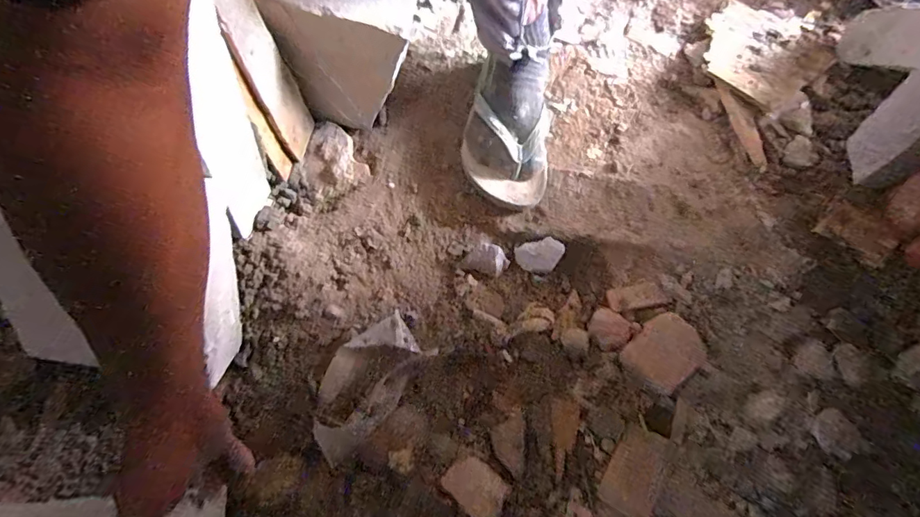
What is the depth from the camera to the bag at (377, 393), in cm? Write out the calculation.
Edges: (411, 333), (313, 437)
True size across the line of sight ≈ 16.7 cm
Size in pixels = √((411 - 313)² + (437 - 333)²) = 143 px
Focal length ≈ 480 px
Depth = focal length × true size / size in pixels = 480 × 16.7 / 143 = 56.1 cm
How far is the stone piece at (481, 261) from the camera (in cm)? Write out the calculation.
Edges: (464, 256), (508, 266)
True size across the line of sight ≈ 5.7 cm
Size in pixels = √((508 - 464)² + (266 - 256)²) = 45 px
Depth = focal length × true size / size in pixels = 480 × 5.7 / 45 = 60.8 cm
